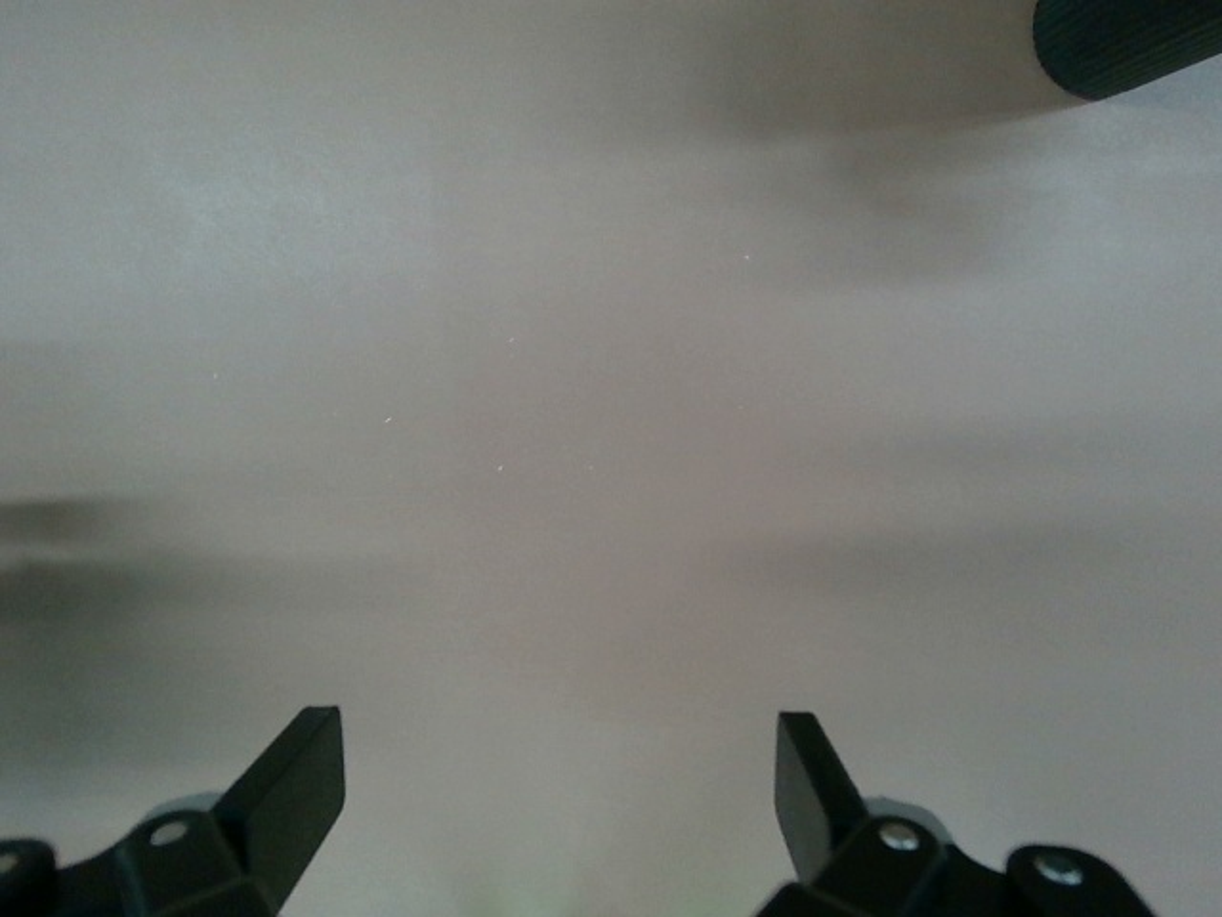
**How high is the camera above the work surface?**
21.2 in

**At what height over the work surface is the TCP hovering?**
15.4 in

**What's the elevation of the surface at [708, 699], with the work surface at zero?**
0.0 in

